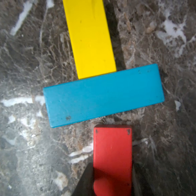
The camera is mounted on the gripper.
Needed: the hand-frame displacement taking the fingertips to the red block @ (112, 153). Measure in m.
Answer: right 0.001, then up 0.019, then back 0.002
